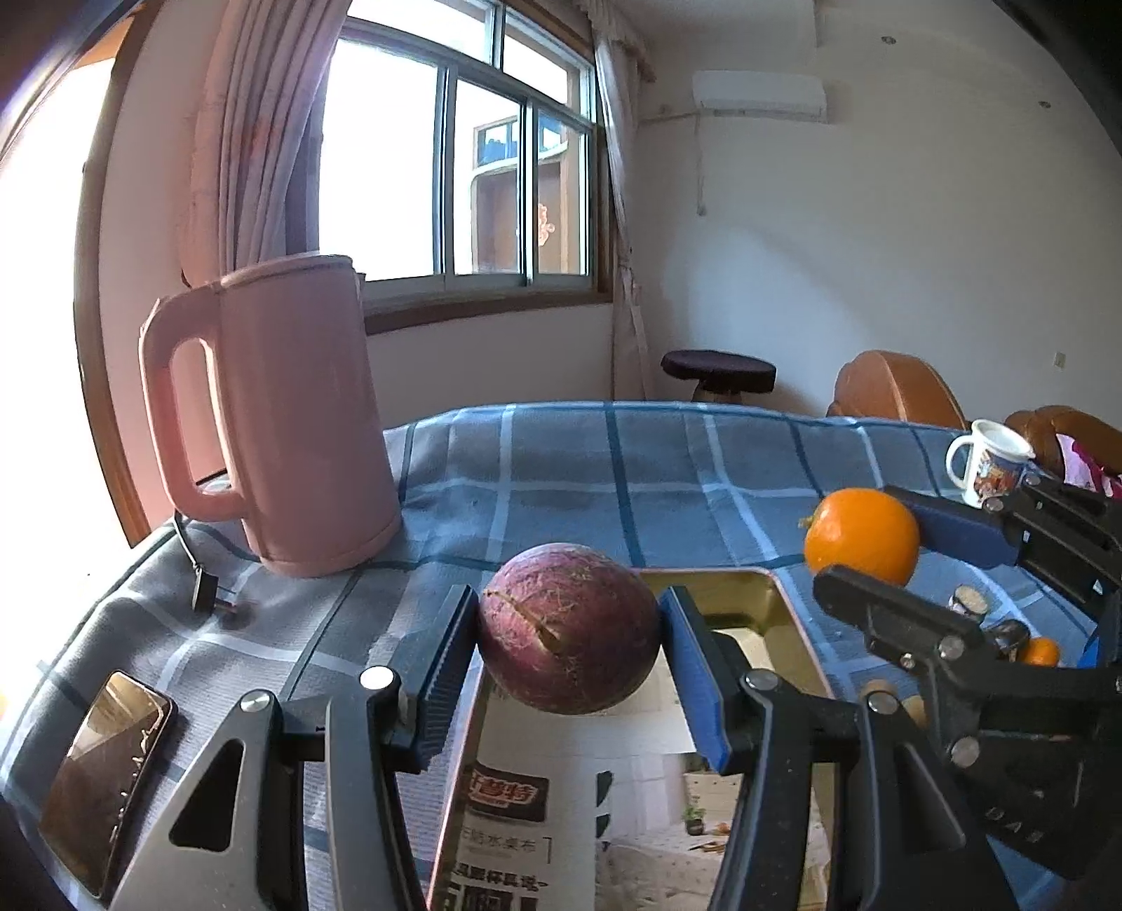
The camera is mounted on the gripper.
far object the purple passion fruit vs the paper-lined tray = the paper-lined tray
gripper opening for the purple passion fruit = 1.8 inches
